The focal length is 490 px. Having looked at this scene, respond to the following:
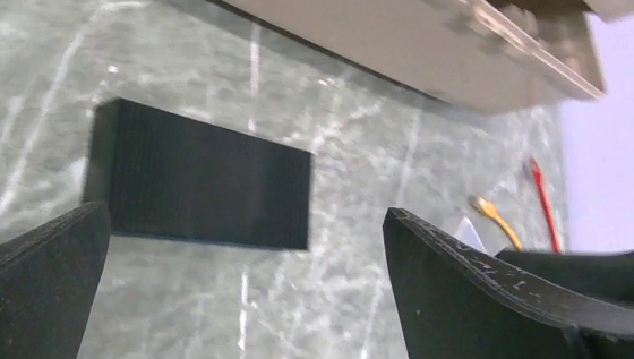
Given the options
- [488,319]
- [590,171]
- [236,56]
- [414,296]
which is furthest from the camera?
[590,171]

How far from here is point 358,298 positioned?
38.8cm

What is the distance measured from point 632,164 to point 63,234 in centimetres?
81.9

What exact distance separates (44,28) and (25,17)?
0.01 metres

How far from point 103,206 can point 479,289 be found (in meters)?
0.11

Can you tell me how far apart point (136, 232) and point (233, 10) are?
0.562 feet

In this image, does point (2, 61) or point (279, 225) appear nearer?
point (2, 61)

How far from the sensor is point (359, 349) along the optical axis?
1.257ft

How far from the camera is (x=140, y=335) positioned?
0.26 m

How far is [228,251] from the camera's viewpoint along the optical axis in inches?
11.88

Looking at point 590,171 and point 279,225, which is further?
point 590,171

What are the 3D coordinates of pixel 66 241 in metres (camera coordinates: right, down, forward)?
(-0.061, 0.015, 0.113)

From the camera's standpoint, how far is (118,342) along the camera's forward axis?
0.25m

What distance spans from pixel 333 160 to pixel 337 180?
16 millimetres

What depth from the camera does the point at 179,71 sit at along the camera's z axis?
288 millimetres

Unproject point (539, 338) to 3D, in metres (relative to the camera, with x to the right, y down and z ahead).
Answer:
(0.030, 0.022, 0.071)

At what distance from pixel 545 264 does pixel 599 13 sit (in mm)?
229

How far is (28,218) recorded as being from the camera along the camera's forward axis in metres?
0.22

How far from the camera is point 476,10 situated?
29.1 cm

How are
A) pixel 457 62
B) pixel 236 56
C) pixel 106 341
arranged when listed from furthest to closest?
pixel 457 62
pixel 236 56
pixel 106 341

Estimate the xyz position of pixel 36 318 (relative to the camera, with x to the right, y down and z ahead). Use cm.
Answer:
(-5.9, 3.0, 9.9)

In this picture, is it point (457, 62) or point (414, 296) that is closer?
point (414, 296)

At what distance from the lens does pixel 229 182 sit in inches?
10.82
